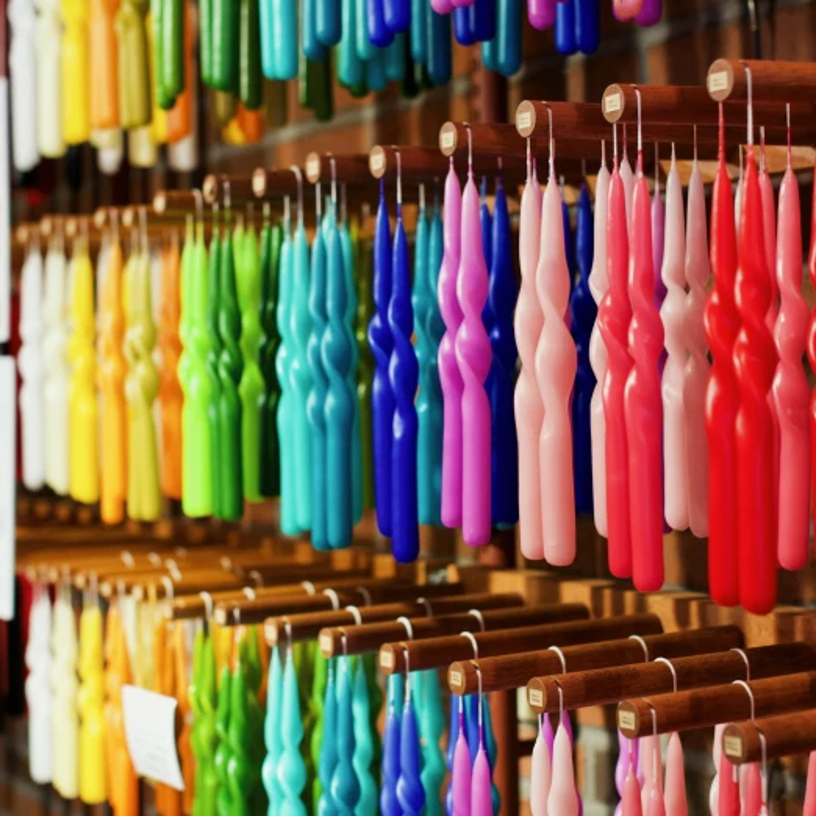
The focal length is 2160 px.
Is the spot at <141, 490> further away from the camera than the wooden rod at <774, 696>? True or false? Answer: True
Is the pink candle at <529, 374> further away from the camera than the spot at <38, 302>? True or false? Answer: False
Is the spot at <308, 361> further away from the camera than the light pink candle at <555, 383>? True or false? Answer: True
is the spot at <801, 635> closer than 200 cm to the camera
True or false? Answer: True
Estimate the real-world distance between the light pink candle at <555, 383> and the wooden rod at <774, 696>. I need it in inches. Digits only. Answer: 8.3
